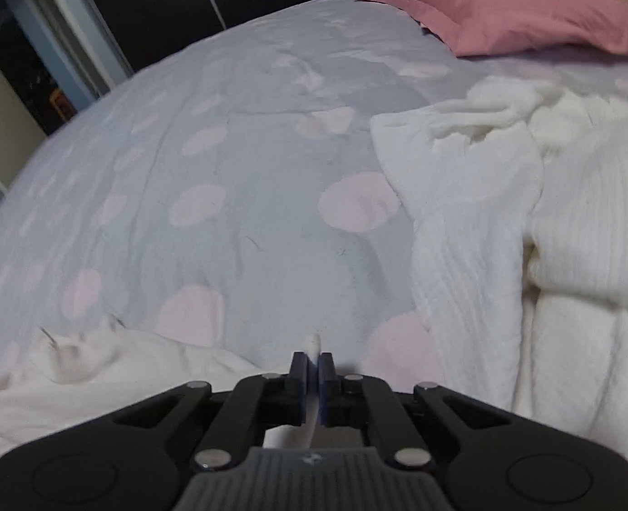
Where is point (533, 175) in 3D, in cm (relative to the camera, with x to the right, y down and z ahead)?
(15.1, -5.8, 19.5)

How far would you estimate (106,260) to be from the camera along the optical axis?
349 millimetres

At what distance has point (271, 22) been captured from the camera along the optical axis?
2.968 ft

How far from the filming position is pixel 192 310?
10.42 inches

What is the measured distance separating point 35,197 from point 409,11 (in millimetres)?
1028

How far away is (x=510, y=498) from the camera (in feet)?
0.125

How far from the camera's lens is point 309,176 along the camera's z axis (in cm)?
32.7

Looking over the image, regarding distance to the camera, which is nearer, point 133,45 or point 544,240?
point 544,240

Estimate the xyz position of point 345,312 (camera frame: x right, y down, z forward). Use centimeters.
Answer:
(2.1, 3.8, 22.6)

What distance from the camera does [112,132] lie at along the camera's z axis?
2.198 ft

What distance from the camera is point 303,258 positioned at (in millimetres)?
265

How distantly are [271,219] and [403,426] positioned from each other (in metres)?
0.254

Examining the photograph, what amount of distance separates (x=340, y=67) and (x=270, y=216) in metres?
0.334

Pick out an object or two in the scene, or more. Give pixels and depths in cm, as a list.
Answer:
- shirt (115,373): 23.9 cm
- pink pillow (501,13): 37.4 cm

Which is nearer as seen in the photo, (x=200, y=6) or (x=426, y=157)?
(x=426, y=157)

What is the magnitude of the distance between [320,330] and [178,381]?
11.2 cm

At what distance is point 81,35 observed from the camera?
1453 millimetres

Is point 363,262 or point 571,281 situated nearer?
point 571,281
